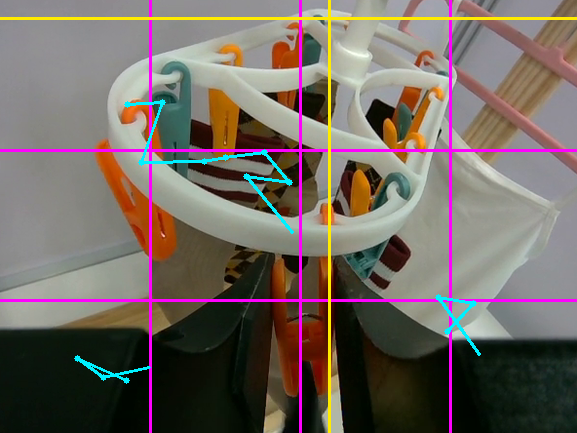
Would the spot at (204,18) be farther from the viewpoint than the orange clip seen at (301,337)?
Yes
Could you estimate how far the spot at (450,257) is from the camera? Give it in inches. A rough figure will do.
About 19in
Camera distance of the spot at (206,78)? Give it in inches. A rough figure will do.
About 7in
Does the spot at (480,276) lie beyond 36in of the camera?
No
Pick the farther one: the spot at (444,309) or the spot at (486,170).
The spot at (444,309)
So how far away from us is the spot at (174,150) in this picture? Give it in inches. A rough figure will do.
About 8in
